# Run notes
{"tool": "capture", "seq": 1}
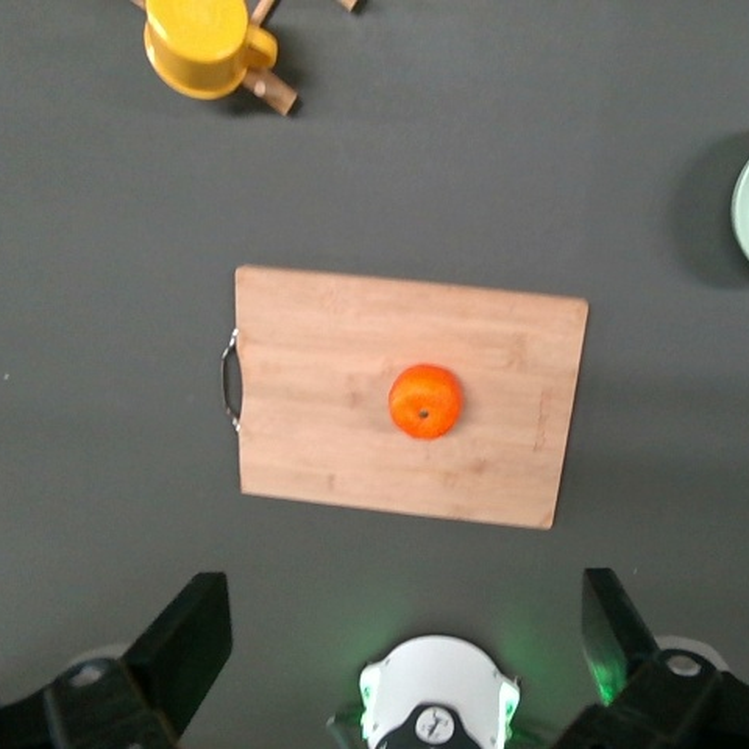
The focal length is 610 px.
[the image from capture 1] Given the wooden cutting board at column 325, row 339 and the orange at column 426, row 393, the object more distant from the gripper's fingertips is the wooden cutting board.
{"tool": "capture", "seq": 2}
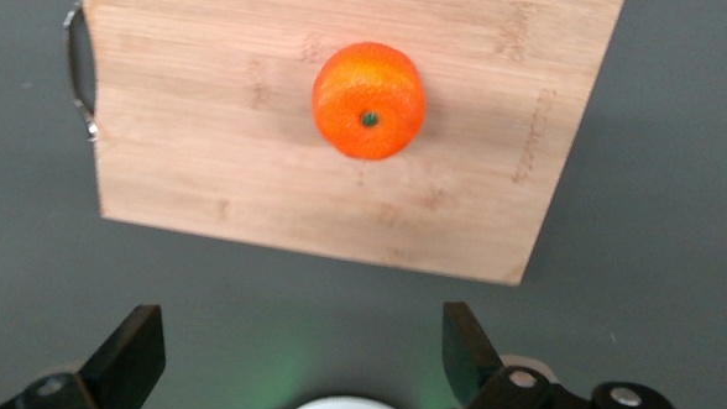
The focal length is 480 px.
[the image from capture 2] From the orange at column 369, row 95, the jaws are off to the left as seen in the photo.
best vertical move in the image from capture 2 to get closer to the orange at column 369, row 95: up
